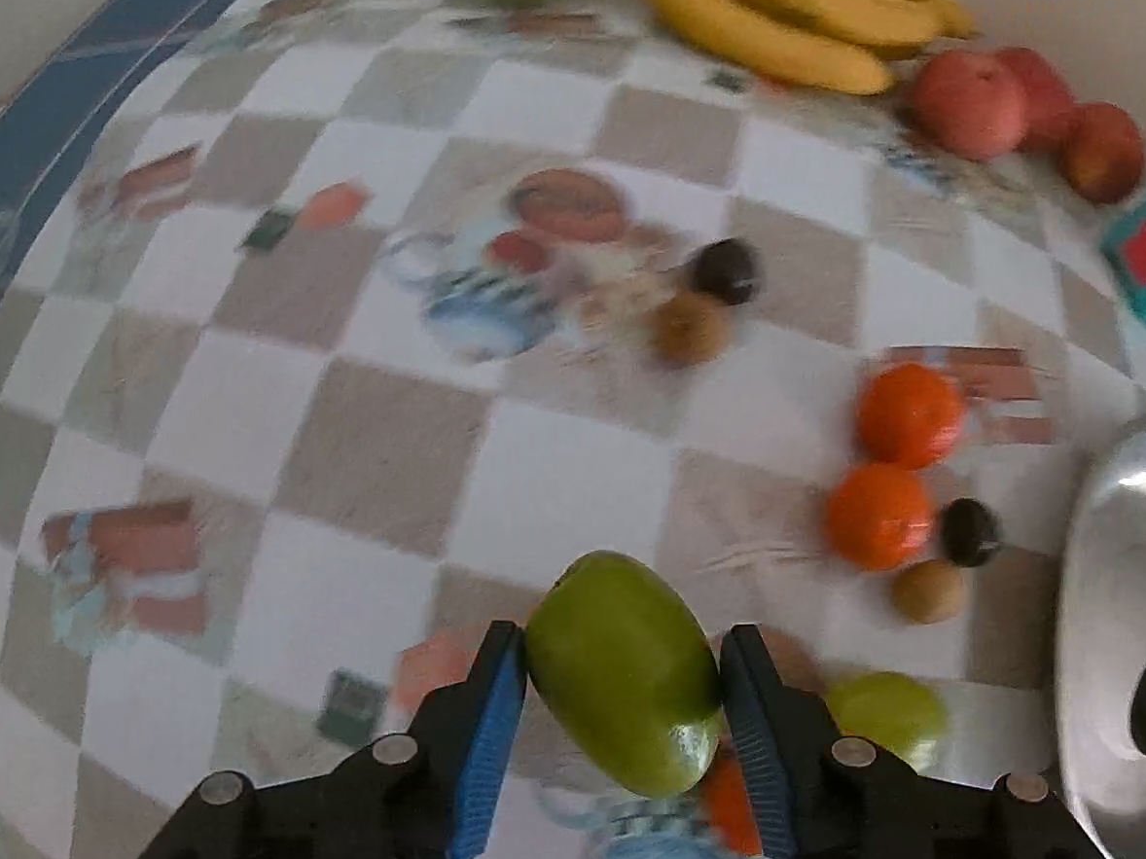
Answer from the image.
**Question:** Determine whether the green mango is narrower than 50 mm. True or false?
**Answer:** true

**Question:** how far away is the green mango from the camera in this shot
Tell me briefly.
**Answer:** 108 mm from the camera.

